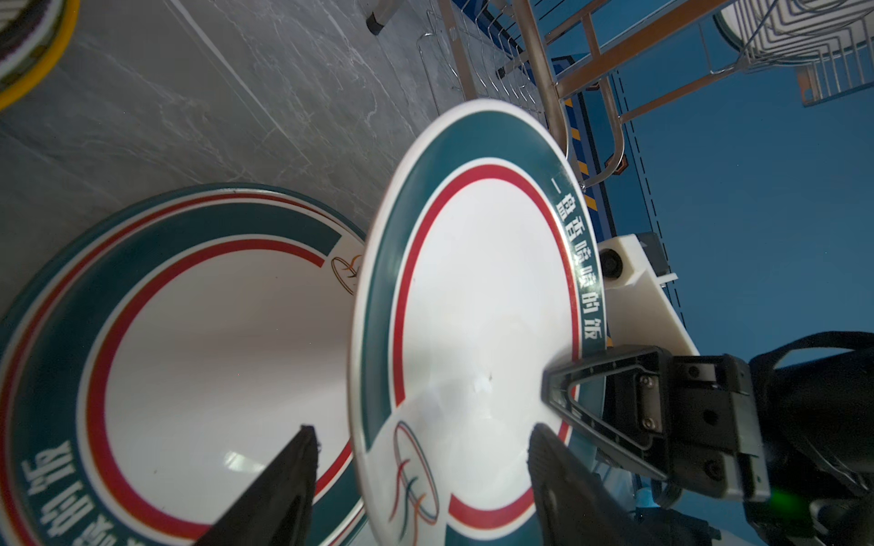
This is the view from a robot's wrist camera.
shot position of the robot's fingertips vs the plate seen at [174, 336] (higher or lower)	lower
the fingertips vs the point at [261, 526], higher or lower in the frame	higher
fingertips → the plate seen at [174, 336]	133 mm
